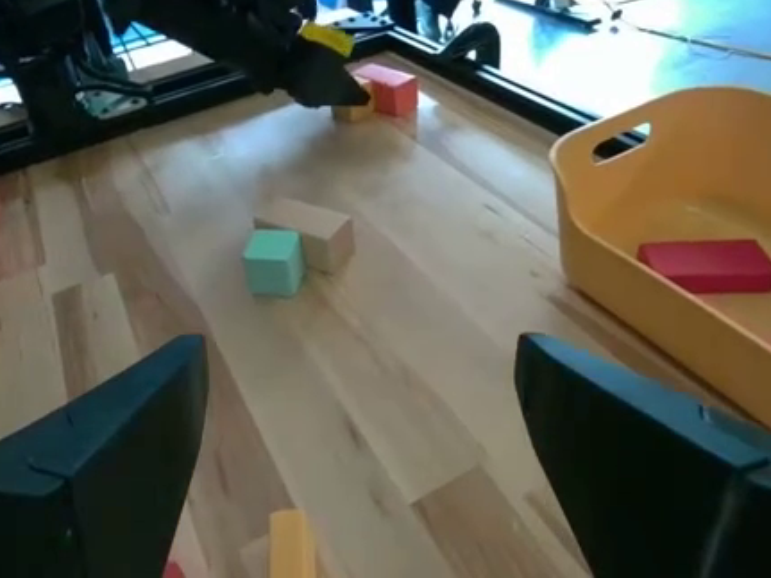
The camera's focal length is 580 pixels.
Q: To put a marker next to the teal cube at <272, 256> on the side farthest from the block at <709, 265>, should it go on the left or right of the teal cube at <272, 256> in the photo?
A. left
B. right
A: A
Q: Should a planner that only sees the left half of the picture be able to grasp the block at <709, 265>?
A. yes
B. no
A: B
